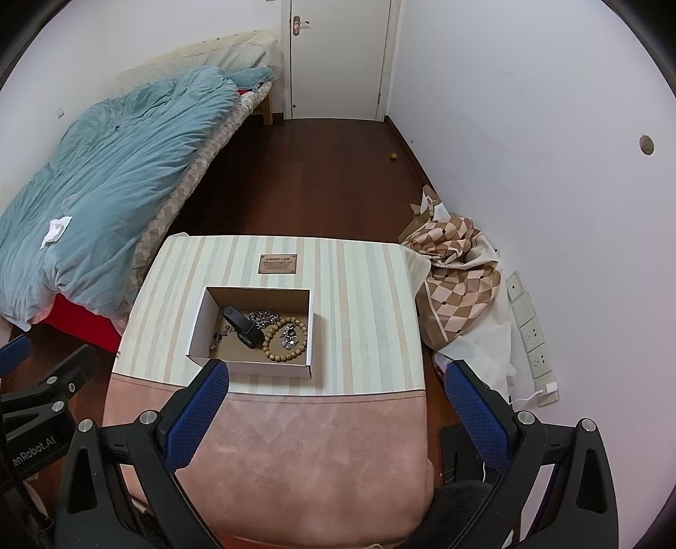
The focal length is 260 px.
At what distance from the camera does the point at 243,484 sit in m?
0.281

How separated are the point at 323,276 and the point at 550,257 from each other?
64.0 cm

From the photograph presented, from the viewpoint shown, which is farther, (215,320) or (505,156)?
(505,156)

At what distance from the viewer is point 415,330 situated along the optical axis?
1.451ft

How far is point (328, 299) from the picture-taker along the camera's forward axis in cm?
46.9

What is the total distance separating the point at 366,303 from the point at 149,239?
584mm

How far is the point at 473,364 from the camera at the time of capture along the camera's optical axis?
0.653 m

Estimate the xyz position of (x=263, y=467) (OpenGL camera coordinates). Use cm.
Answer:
(-10.5, -26.0, -30.1)

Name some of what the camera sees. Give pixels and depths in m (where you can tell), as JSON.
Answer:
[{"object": "open white cardboard box", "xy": [271, 368], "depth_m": 0.341}, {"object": "white door", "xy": [339, 59]}, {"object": "black watch", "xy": [242, 326], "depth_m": 0.375}, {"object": "wooden bead bracelet", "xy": [286, 341]}, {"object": "teal duvet", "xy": [106, 168]}, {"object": "silver chain", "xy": [262, 317]}]

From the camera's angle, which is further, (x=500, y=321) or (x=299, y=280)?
(x=500, y=321)

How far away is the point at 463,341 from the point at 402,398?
46.8 cm

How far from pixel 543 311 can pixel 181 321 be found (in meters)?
0.910

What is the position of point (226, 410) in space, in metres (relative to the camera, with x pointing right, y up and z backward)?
(-0.169, -0.190, -0.345)

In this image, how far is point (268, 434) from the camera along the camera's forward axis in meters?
0.331

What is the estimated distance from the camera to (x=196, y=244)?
0.527 meters

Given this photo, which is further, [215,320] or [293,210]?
[293,210]

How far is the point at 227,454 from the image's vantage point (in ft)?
1.001

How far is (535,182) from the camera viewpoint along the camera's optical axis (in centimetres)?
57.1
